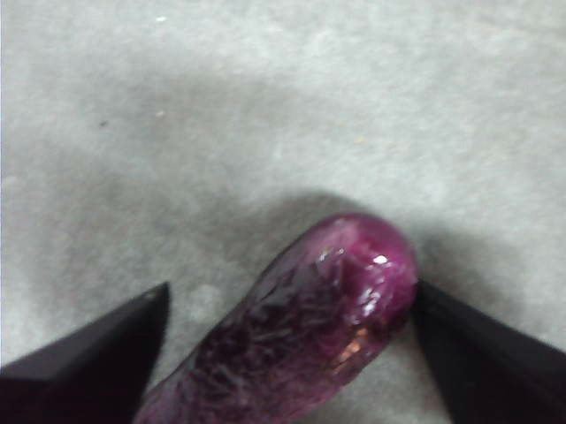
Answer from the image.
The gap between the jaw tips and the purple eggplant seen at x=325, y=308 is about 26 millimeters.
